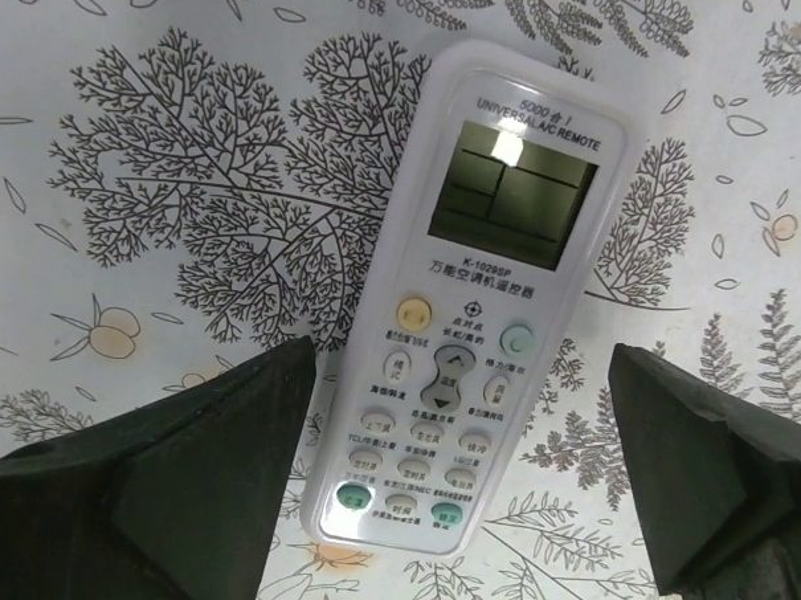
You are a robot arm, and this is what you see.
**Question:** What's the distance from my viewpoint to the white remote control at (523, 149)? Give it in cm. Leave out the unit.
**Answer:** 11.8

**Question:** 10 centimetres: is the white remote control at (523, 149) wider than that? Reply YES or NO.
**Answer:** NO

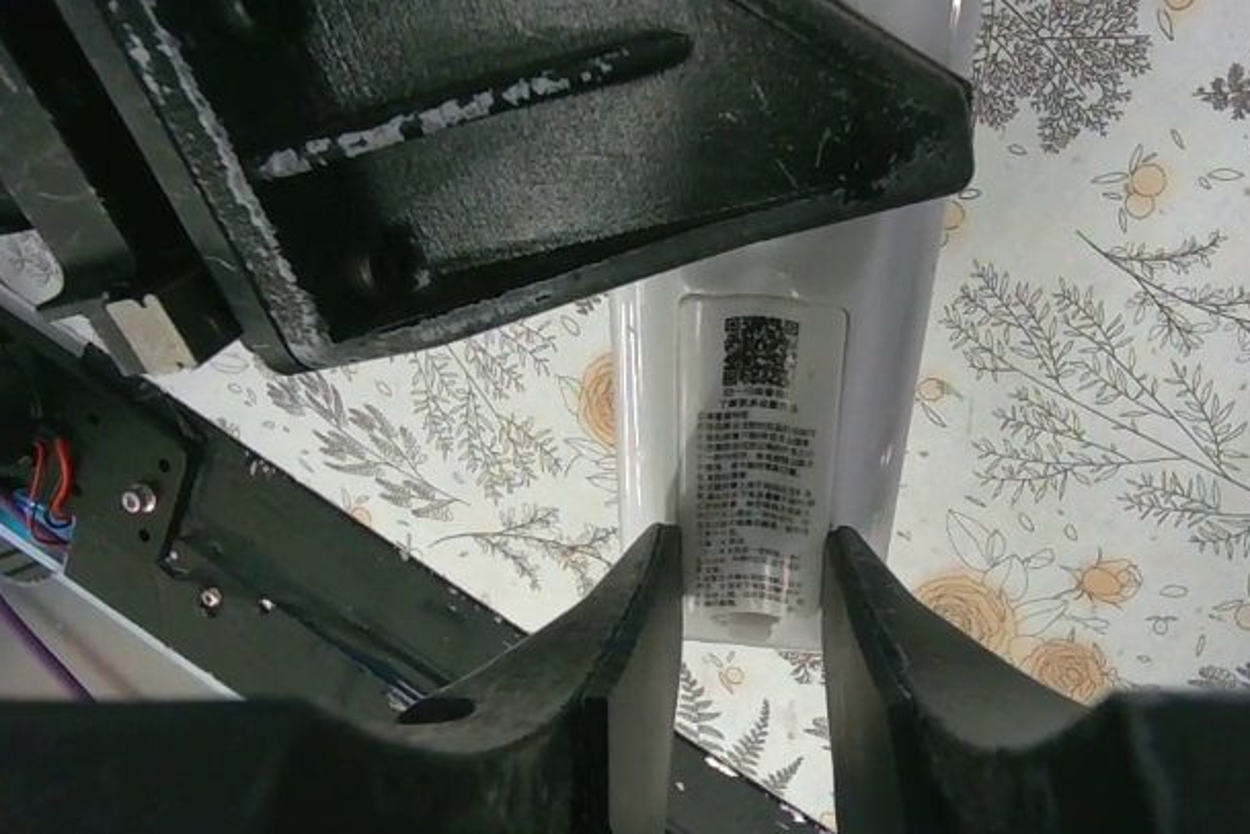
**Question:** What's the distance from my viewpoint to the printed label at (764, 346)? Give it in cm. Leave out the unit.
**Answer:** 12.9

**Question:** 1 centimetre: is the printed label at (764, 346) wider than that? Reply YES or NO.
**Answer:** YES

